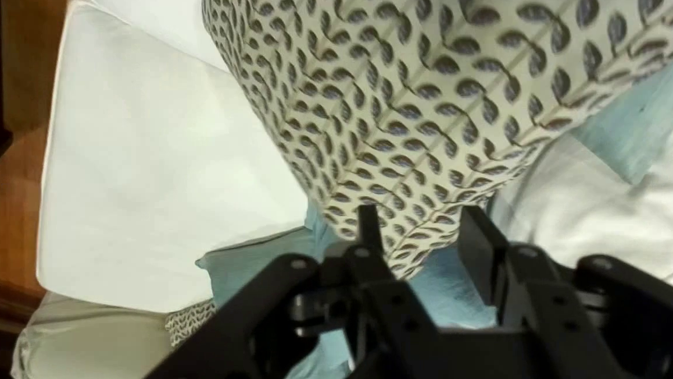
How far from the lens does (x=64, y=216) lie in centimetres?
95.5

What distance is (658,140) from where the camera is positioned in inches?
16.95

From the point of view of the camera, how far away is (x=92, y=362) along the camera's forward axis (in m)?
1.143

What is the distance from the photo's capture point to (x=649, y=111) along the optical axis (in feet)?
1.346

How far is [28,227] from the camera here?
1.772m

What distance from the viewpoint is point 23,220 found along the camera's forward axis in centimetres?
174.9

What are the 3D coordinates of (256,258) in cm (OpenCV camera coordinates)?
(-17.7, 15.2, 94.8)

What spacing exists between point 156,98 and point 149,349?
797mm

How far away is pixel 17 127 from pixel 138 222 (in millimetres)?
808

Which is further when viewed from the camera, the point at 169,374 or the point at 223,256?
the point at 223,256

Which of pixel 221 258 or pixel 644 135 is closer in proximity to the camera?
pixel 644 135

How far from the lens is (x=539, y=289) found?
0.100 metres

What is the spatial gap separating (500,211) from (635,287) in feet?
1.785

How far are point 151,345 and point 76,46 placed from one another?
856 millimetres

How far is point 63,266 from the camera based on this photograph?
1097 millimetres

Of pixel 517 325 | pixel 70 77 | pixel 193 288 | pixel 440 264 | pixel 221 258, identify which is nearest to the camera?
pixel 517 325

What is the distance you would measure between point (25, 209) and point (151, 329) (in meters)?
0.900

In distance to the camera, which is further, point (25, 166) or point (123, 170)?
point (25, 166)

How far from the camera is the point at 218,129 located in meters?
0.763

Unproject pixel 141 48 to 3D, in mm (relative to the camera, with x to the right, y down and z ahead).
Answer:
(-304, -220, 668)

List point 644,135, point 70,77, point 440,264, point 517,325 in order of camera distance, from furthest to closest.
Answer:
point 70,77 → point 440,264 → point 644,135 → point 517,325

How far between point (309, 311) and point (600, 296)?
7.8 centimetres

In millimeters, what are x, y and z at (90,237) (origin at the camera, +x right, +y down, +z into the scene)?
(-576, 112, 1004)
